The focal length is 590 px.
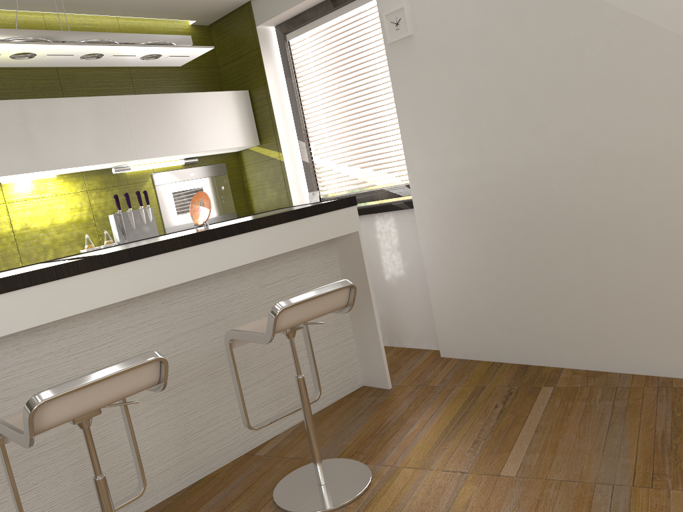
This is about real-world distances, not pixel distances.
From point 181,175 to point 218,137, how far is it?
43 cm

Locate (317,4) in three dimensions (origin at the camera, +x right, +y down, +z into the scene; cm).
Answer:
(-17, -179, 419)

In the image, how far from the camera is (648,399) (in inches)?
105

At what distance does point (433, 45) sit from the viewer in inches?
131

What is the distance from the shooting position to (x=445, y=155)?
3.43 m

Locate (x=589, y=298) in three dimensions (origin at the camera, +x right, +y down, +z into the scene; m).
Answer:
(1.28, 0.22, 3.04)

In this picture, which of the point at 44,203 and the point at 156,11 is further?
the point at 156,11

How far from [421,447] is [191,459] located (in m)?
1.06

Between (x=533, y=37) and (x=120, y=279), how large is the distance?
2.25m

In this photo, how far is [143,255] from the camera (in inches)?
94.4

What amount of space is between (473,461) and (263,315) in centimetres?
126

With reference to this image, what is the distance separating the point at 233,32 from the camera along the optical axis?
465cm

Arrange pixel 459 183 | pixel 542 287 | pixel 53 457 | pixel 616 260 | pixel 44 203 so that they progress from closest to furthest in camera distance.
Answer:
pixel 53 457 → pixel 616 260 → pixel 542 287 → pixel 459 183 → pixel 44 203

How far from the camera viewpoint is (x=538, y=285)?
3.22 m

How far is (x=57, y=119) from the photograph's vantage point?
11.9ft

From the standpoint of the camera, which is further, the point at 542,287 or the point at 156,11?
the point at 156,11

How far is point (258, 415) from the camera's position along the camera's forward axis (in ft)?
9.90

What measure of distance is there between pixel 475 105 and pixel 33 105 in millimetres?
2588

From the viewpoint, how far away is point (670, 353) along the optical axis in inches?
111

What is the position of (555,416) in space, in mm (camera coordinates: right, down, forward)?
(975, 729, 2688)

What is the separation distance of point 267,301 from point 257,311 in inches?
3.4

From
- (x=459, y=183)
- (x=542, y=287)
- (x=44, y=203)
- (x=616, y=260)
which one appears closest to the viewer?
(x=616, y=260)

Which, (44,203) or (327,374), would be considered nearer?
(327,374)
